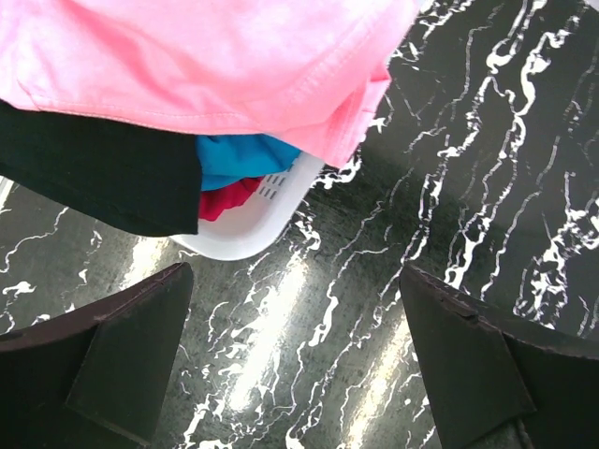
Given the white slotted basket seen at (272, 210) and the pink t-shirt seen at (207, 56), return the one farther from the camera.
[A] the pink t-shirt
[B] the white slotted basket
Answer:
B
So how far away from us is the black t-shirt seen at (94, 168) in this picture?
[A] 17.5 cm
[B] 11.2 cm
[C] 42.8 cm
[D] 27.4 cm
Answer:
A
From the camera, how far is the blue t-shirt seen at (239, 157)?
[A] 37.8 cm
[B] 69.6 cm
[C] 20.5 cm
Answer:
C
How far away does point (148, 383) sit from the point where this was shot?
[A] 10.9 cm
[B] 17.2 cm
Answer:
A
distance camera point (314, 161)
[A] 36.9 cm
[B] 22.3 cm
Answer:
B
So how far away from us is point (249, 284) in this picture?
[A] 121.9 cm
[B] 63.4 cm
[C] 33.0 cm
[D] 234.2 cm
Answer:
C
